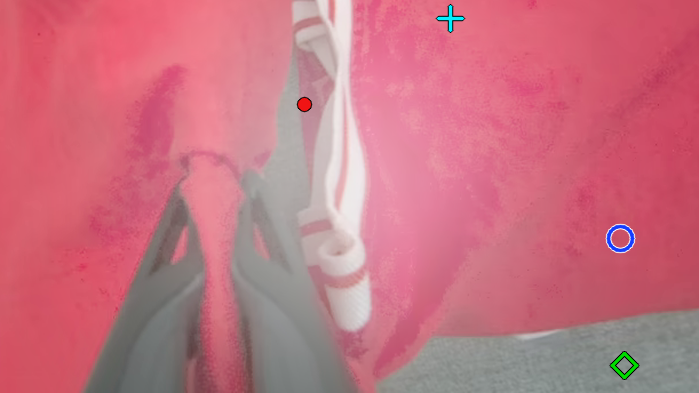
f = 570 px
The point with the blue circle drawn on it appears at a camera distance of 6.9 inches.
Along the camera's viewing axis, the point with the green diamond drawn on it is 7.7 inches out.
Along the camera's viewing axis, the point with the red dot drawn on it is 7.5 inches out.
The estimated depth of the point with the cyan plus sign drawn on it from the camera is 7.1 inches.
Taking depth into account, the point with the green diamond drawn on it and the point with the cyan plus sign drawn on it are 4.5 inches apart.
